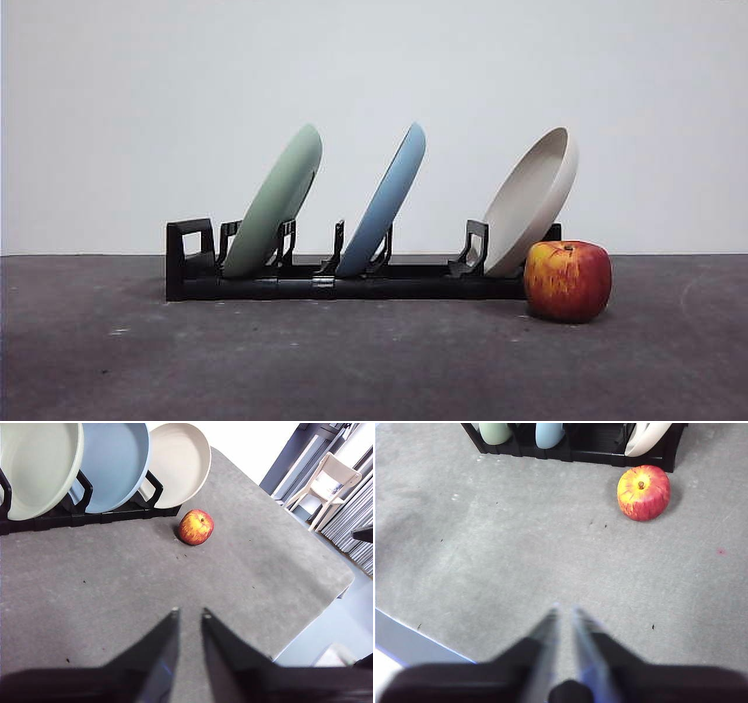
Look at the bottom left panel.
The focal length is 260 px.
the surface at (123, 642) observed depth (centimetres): 35.6
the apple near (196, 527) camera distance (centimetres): 54.5
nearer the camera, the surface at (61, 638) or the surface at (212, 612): surface at (61, 638)
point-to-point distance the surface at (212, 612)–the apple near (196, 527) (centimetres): 18.1
